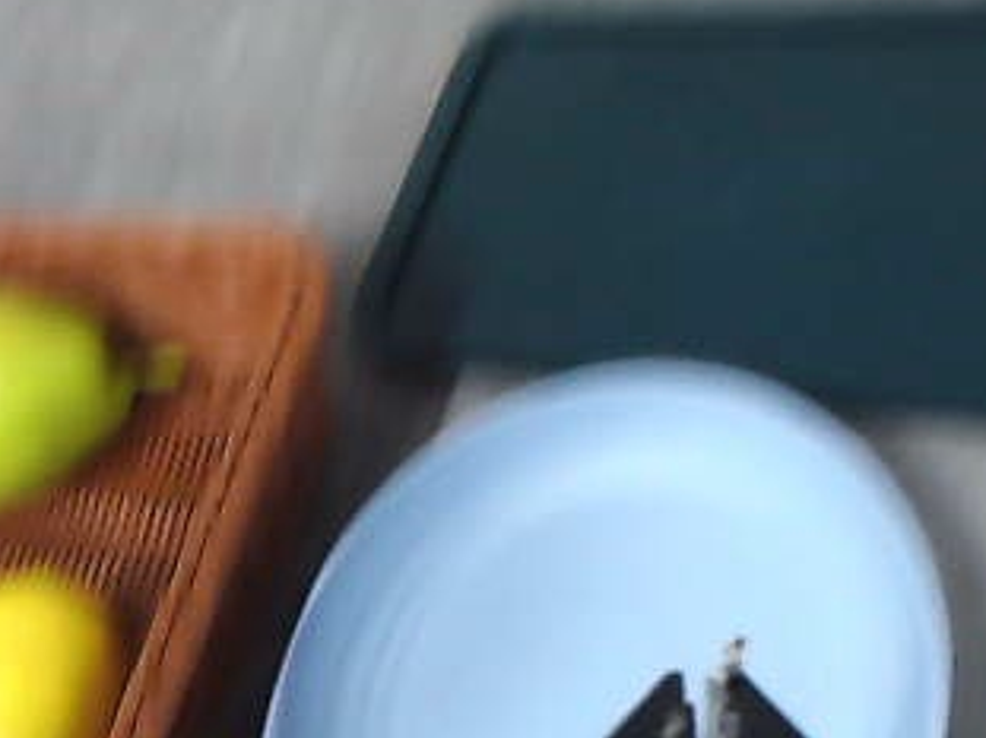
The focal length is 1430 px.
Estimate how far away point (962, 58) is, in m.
0.461
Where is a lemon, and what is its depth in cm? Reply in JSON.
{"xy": [14, 704], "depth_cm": 41.8}
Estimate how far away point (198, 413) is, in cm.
50.6
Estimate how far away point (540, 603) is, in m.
0.436
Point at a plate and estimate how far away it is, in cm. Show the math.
Position in the image: (638, 514)
Opposite edges: (271, 716), (934, 557)
Size in the image = sqrt((934 - 271)^2 + (716 - 557)^2) = 682 px
Physical size ≈ 20.0 cm
Distance from the camera = focal length * physical size / size in the image = 1430 * 20.0 / 682 = 41.9 cm
